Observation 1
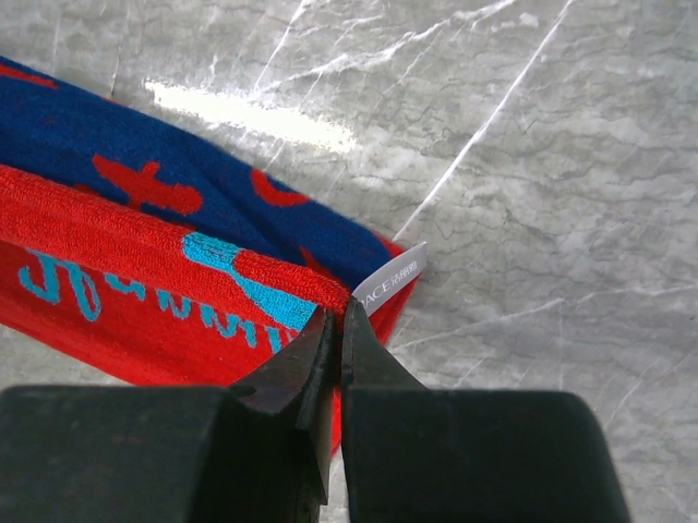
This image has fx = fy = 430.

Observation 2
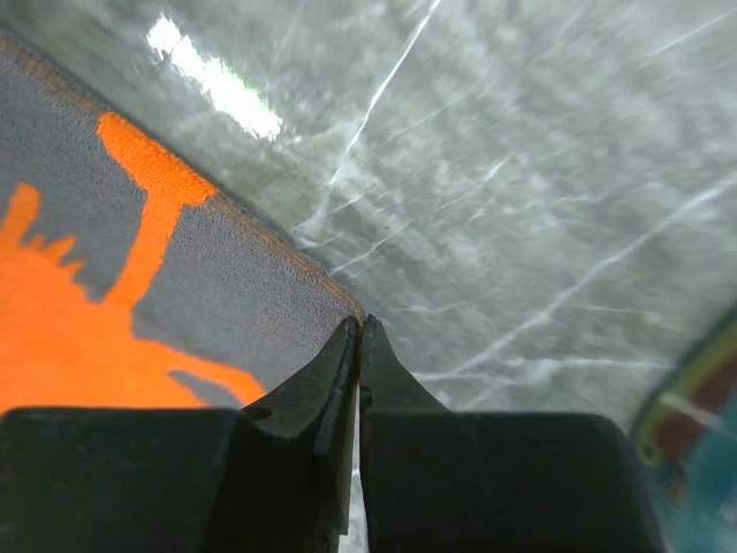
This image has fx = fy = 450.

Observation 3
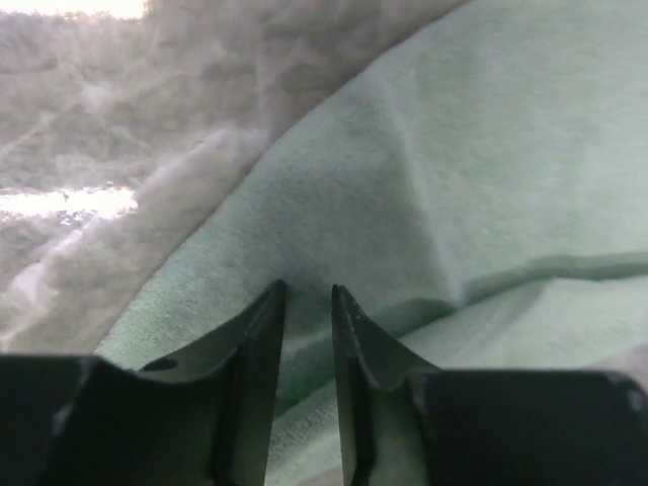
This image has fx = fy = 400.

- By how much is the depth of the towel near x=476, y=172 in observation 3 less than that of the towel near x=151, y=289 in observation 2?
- 4.7 cm
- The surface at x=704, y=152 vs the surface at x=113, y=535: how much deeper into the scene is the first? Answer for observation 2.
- 19.9 cm
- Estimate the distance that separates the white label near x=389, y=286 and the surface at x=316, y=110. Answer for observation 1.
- 10.2 cm
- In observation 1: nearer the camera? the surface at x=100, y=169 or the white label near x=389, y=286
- the white label near x=389, y=286
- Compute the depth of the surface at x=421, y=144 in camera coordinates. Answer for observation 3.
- 14.1 cm
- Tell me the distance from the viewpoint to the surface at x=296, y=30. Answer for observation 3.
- 11.5 cm
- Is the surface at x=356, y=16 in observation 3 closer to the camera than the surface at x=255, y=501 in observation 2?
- no
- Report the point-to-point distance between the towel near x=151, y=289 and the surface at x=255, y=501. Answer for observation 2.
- 18.4 cm
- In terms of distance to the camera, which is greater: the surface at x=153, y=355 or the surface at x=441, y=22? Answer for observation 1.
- the surface at x=153, y=355
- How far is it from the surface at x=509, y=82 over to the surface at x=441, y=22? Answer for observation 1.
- 4.3 cm
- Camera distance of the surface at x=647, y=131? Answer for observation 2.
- 22.1 cm
